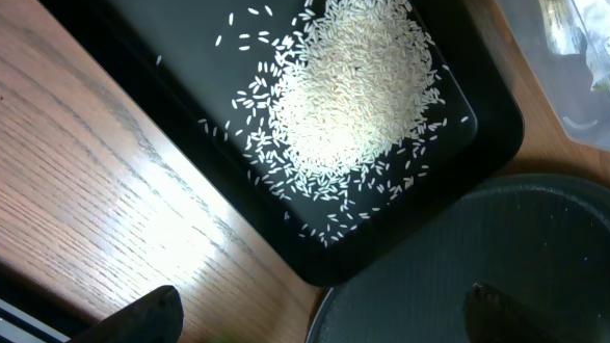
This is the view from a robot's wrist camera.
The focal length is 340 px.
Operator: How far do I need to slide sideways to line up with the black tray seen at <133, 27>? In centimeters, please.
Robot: left 12.2
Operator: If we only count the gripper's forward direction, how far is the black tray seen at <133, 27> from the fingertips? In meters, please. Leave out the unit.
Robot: 0.163
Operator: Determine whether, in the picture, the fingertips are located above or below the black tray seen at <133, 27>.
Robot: below
